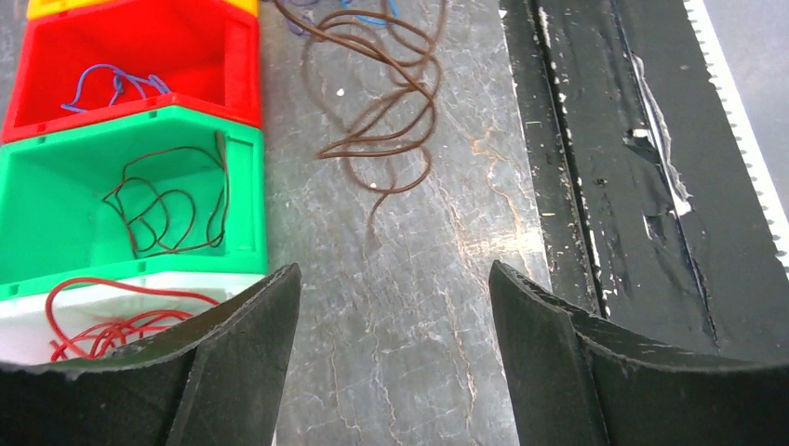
how much further does the gripper need to advance to be level with the red tray near [184, 41]
Approx. 285 mm
Does the end effector have to travel left to line up with the red tray near [184, 41]?
Yes
Give the horizontal offset in the image from the fingertips to the green tray near [64, 239].
Left by 269 mm
From the tips of the fingers, how far forward along the approach axis is the green tray near [64, 239]?
Approx. 116 mm
